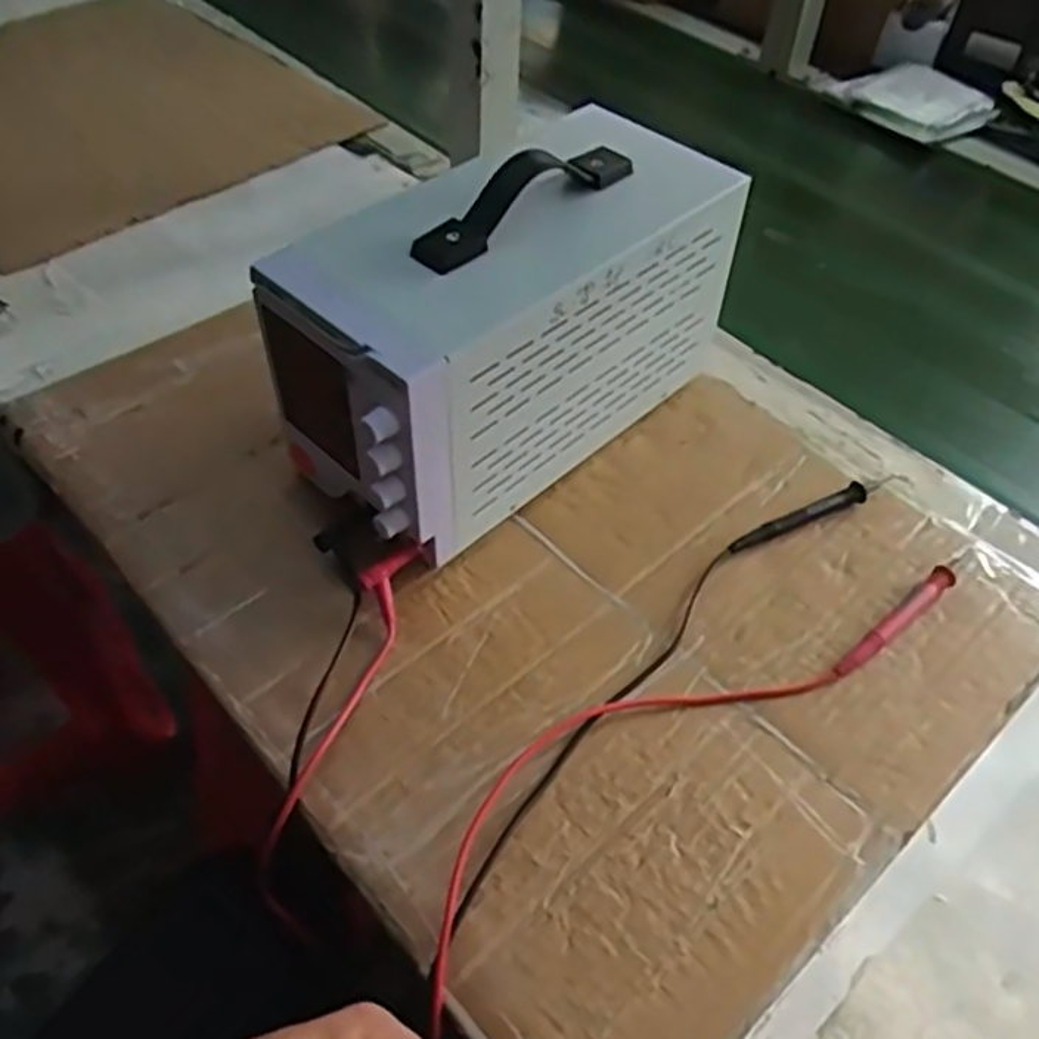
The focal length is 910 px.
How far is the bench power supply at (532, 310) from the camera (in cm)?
53.9
